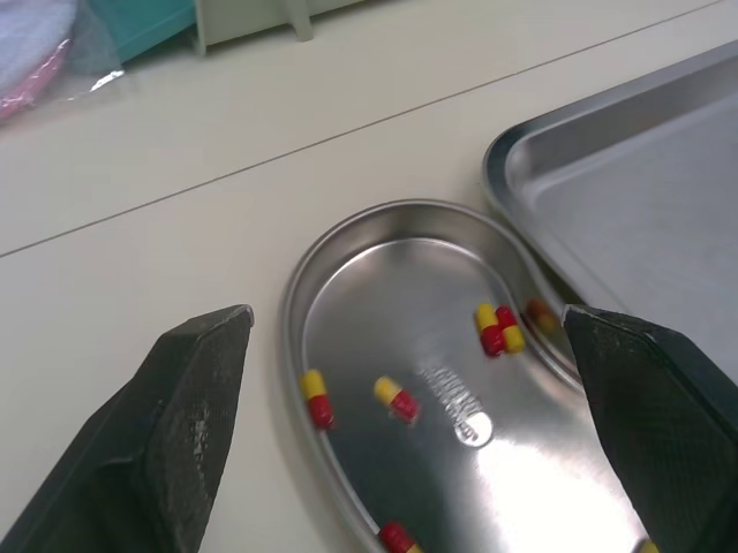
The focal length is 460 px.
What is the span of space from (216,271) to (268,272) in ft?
0.080

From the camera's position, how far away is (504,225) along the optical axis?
201mm

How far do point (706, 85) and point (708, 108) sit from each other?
1.4 cm

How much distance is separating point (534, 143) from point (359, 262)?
108mm

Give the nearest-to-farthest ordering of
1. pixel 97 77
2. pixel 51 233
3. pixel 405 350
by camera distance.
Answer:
pixel 405 350 → pixel 51 233 → pixel 97 77

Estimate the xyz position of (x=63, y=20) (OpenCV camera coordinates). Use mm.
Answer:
(-190, -157, 276)

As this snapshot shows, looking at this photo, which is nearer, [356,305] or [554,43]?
[356,305]

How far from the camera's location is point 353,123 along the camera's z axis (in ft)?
0.879

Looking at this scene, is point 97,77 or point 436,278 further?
point 97,77

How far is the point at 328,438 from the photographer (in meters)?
0.158

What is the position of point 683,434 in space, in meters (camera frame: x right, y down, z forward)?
(0.045, 0.023, 0.065)

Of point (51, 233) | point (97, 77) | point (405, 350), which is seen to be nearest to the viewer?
point (405, 350)

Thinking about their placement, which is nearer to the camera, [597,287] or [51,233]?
[597,287]

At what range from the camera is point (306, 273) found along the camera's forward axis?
193mm

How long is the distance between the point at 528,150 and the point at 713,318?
4.33 inches

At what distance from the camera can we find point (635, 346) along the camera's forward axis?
0.075 m

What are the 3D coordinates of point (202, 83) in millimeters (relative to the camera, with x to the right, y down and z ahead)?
(-113, -126, 297)

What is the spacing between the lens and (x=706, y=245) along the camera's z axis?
0.692 feet

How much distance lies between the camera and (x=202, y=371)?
7.2 cm

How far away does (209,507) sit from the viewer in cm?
7.3

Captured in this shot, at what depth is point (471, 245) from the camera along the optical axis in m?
0.201

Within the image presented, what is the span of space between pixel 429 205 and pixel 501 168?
44mm

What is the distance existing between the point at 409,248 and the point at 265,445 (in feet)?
0.333
